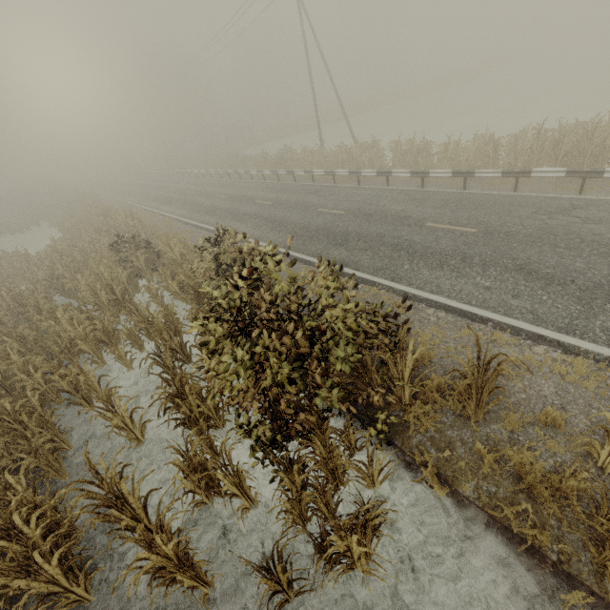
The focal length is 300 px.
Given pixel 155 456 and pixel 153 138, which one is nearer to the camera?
pixel 155 456

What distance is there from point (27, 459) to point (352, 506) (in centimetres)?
616

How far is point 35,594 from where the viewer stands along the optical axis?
4242 mm

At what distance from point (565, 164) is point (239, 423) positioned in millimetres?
15201

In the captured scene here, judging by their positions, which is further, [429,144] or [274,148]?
[274,148]

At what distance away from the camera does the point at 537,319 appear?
653 cm

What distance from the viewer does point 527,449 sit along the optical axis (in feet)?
15.6

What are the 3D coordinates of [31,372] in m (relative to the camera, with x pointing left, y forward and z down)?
(7.01, 7.83, 1.73)

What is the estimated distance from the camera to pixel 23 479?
5.18 meters

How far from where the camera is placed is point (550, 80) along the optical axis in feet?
114

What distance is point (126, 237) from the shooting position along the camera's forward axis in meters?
13.7

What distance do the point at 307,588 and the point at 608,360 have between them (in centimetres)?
633

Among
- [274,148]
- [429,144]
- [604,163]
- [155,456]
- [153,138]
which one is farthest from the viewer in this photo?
[153,138]

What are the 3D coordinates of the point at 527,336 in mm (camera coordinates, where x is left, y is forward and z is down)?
(-4643, 6363, 666)

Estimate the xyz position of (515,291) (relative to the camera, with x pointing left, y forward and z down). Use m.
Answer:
(-5.05, 7.33, -0.33)

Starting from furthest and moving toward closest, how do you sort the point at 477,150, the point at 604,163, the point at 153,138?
the point at 153,138 → the point at 477,150 → the point at 604,163

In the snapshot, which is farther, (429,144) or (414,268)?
(429,144)

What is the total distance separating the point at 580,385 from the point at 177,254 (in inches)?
506

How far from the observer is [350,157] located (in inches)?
744
